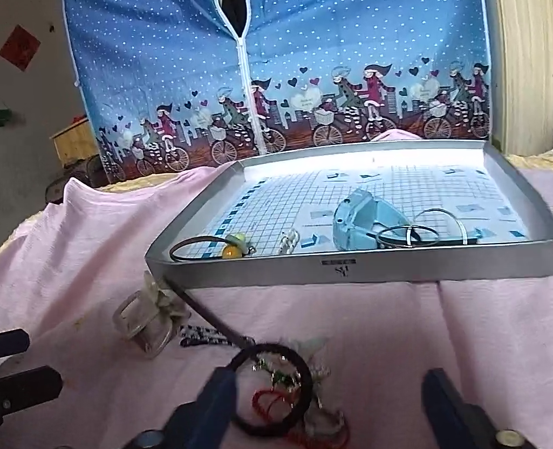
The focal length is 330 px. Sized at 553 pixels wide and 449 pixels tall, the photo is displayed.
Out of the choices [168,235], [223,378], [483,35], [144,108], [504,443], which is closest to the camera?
[504,443]

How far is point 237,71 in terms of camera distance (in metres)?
1.00

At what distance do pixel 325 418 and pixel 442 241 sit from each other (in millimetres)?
146

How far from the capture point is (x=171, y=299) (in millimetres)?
267

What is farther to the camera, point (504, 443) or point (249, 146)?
point (249, 146)

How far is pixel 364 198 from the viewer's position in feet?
0.86

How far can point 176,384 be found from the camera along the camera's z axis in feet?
0.61

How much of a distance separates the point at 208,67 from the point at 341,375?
1089 mm

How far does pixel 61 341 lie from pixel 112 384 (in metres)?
0.09

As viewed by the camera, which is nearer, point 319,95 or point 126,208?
point 126,208

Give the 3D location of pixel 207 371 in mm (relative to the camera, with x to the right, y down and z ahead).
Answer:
(-46, 89, 191)

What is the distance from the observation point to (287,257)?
0.765 feet

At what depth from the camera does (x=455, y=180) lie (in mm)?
336

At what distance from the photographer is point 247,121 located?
1.08m

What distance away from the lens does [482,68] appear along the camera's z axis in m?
0.84

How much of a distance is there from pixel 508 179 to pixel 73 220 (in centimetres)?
63.0

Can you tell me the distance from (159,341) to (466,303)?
220 mm

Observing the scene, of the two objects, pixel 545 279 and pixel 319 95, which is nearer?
pixel 545 279

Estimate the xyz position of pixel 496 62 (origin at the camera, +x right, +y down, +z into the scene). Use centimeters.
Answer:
(68.0, -58.6, 83.3)

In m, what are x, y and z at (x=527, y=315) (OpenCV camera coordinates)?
(0.152, 0.050, 0.154)

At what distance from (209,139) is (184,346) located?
3.347 ft

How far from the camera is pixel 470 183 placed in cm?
32.5

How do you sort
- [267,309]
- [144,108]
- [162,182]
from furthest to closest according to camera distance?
[144,108], [162,182], [267,309]
